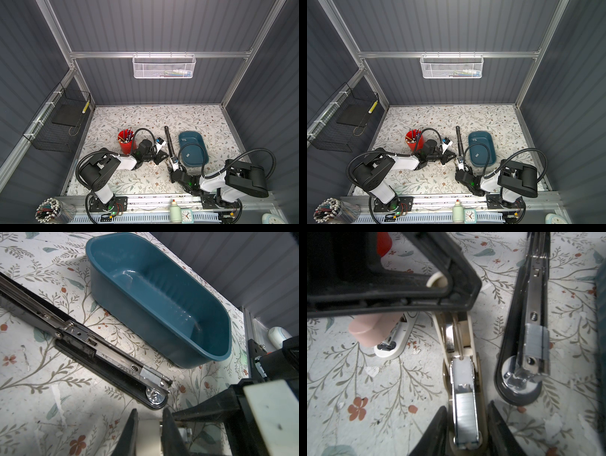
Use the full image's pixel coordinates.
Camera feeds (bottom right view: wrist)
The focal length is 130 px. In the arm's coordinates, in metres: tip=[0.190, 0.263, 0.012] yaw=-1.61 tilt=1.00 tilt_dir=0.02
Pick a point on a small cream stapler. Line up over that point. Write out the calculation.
Small cream stapler: at (461, 371)
Spot straight below the gripper: (466, 412)
Error right in the image ≈ -0.001 m
Error up in the image ≈ 0.023 m
Image right, in the arm's axes = (cos(yaw), sin(yaw)) = (cos(-1.61), sin(-1.61)) = (-0.039, -0.999)
Image up, in the arm's axes = (-sin(yaw), cos(yaw)) = (0.999, -0.039)
Move = error right * image right + error up * image up = -0.001 * (-0.039, -0.999) + 0.023 * (0.999, -0.039) = (0.023, 0.000) m
New position = tip + move = (0.190, 0.263) + (0.023, 0.000) = (0.213, 0.263) m
Length of the move = sqrt(0.023^2 + 0.000^2) = 0.023 m
Lined up before moving (within 0.02 m)? 0.023 >= 0.02, so no
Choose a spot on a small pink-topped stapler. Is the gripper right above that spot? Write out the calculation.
Small pink-topped stapler: at (366, 333)
Spot straight below the gripper: (466, 412)
Error right in the image ≈ -0.071 m
Error up in the image ≈ 0.048 m
Image right, in the arm's axes = (cos(yaw), sin(yaw)) = (cos(-1.61), sin(-1.61)) = (-0.039, -0.999)
Image up, in the arm's axes = (-sin(yaw), cos(yaw)) = (0.999, -0.039)
Move = error right * image right + error up * image up = -0.071 * (-0.039, -0.999) + 0.048 * (0.999, -0.039) = (0.051, 0.069) m
New position = tip + move = (0.190, 0.263) + (0.051, 0.069) = (0.241, 0.332) m
Length of the move = sqrt(0.051^2 + 0.069^2) = 0.086 m
Lined up (within 0.02 m)? 0.086 >= 0.02, so no
